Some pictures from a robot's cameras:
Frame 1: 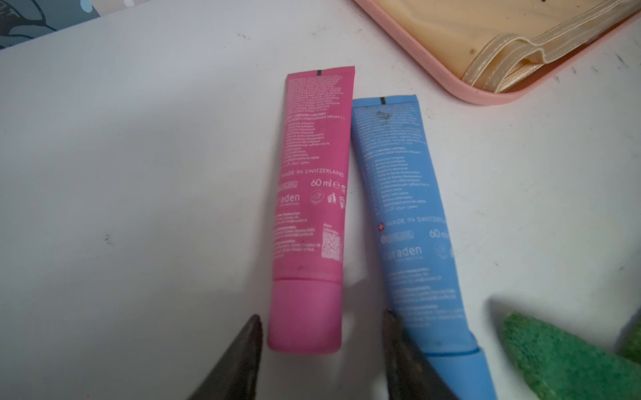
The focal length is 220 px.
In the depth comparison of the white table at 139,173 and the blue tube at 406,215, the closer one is the blue tube.
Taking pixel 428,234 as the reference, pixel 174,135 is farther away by four centimetres.
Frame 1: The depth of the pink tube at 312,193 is ten centimetres.
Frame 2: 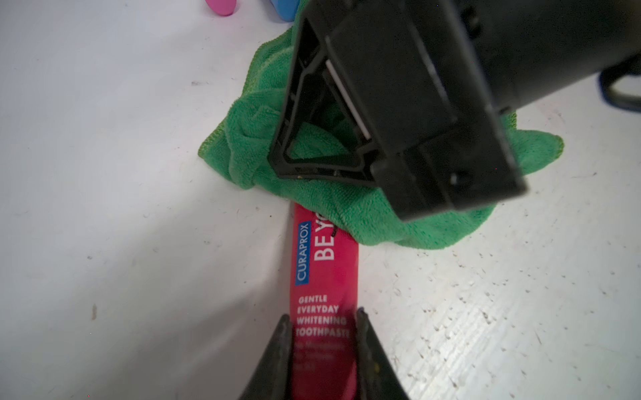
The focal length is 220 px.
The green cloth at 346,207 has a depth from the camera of eleven centimetres.
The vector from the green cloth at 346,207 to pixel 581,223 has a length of fifteen centimetres.
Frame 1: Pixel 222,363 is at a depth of seven centimetres.
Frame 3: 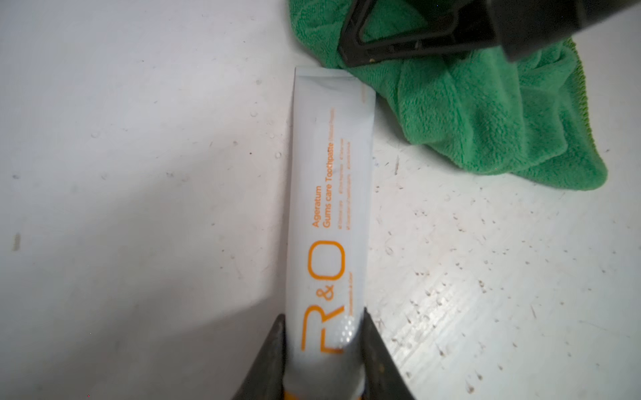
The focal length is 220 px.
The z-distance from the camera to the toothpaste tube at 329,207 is ten centimetres.
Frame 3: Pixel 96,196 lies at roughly eleven centimetres from the camera.
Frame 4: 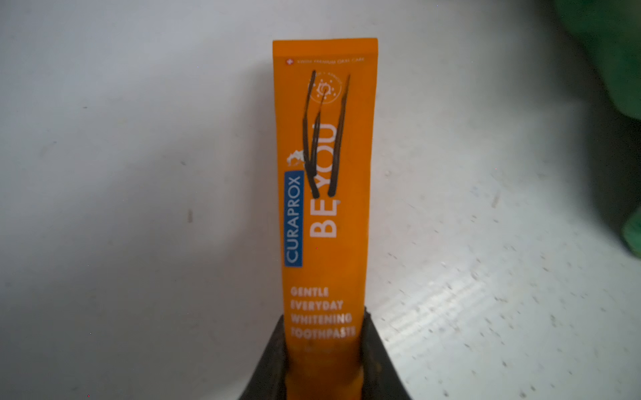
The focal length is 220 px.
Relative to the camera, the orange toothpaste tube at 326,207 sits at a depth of eight centimetres.
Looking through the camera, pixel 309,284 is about eight centimetres away.
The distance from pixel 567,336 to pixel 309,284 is sixteen centimetres.
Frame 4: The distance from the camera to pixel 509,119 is fourteen centimetres.
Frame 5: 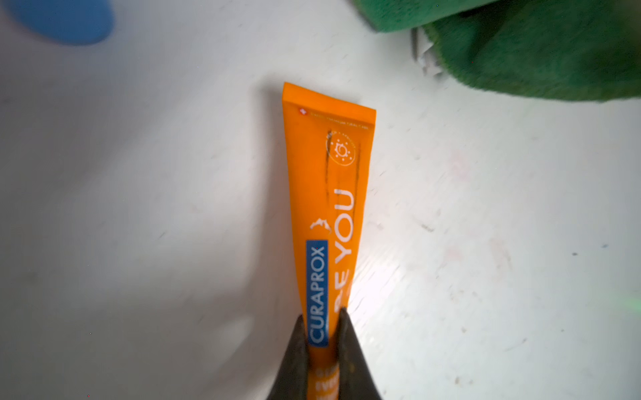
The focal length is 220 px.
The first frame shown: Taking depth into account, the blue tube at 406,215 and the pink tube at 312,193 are four centimetres apart.
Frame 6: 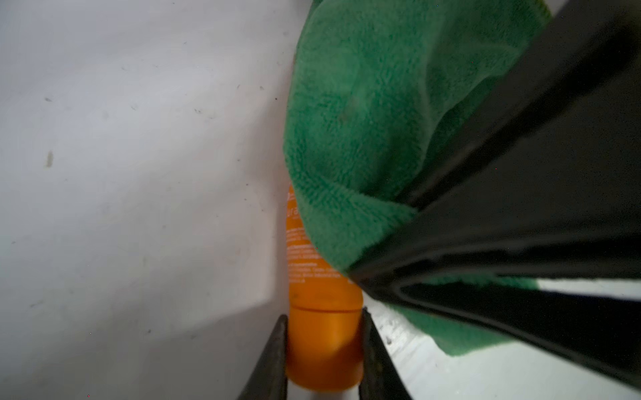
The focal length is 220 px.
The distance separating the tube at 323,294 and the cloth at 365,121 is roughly six centimetres.
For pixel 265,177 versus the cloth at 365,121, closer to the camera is the cloth at 365,121.
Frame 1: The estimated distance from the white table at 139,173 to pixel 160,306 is seven centimetres.
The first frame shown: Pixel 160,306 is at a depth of ten centimetres.
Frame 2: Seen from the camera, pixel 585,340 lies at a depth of twelve centimetres.
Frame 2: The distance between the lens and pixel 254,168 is thirteen centimetres.
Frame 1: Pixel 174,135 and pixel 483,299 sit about nineteen centimetres from each other.
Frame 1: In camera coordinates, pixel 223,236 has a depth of twelve centimetres.
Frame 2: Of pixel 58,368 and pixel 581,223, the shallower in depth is pixel 58,368.
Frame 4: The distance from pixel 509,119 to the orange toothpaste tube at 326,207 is fourteen centimetres.
